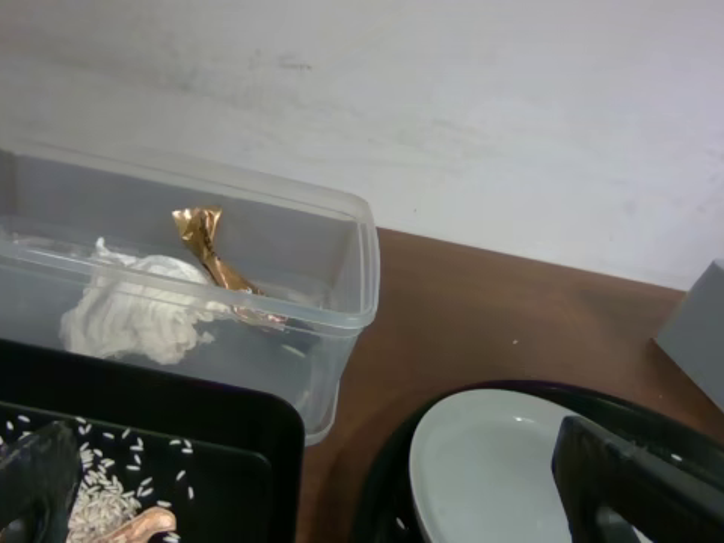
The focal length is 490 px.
[request] What's the depth of the point at (94,340) in this frame? Roughly is fine.
[reply] around 30 centimeters
[request] What depth does the camera see the point at (430,100) at? Roughly is fine.
[reply] around 57 centimeters
[request] Measure how far the point at (192,468) and the point at (474,39) are from each other. Roughly is fine.
[reply] around 51 centimeters
